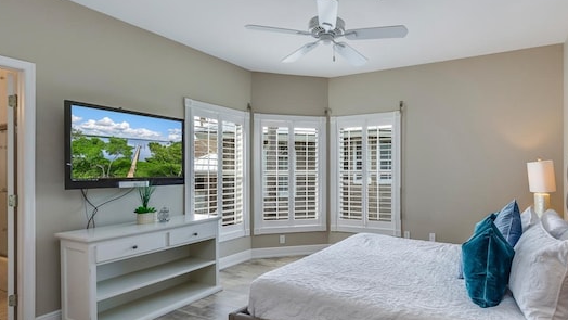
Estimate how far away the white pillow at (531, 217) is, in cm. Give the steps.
Edges: (522, 230), (539, 218)
Physical span ≈ 16.7 cm
Span in the image = sqrt((539 - 522)^2 + (230 - 218)^2) = 21 px
Focal length ≈ 320 px
Distance = focal length * physical span / span in the image = 320 * 16.7 / 21 = 254.5 cm
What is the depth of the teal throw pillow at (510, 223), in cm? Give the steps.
Edges: (513, 199), (513, 247)
Physical span ≈ 35.3 cm
Span in the image = 247 - 199 = 48 px
Distance = focal length * physical span / span in the image = 320 * 35.3 / 48 = 235.3 cm
